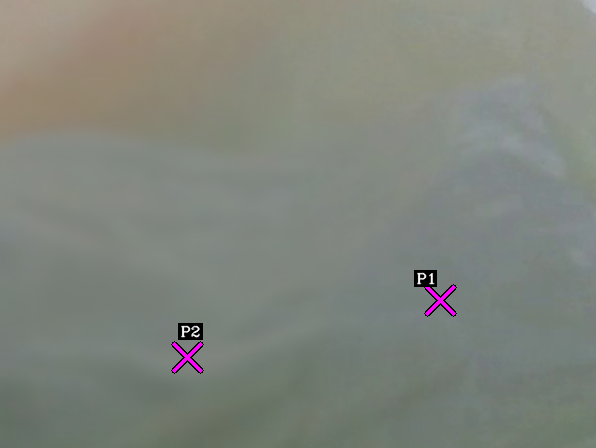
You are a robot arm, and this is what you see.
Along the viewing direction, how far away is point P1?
Maybe 229 millimeters.
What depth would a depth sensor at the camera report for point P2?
Depth: 211 millimeters.
